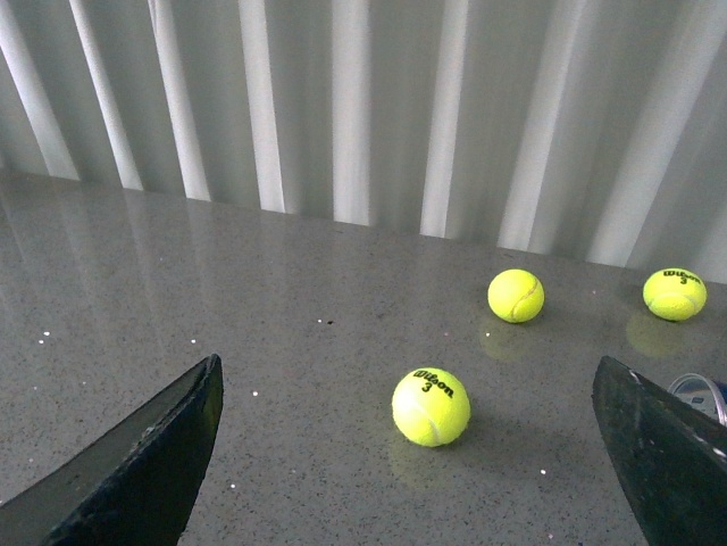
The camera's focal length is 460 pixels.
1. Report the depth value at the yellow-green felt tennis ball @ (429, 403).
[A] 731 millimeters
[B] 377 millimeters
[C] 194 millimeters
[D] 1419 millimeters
B
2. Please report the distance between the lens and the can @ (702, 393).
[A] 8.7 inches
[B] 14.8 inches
B
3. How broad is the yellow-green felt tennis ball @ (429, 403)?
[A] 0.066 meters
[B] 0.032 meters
A
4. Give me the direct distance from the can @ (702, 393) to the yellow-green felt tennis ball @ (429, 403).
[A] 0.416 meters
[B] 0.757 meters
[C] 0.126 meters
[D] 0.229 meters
D
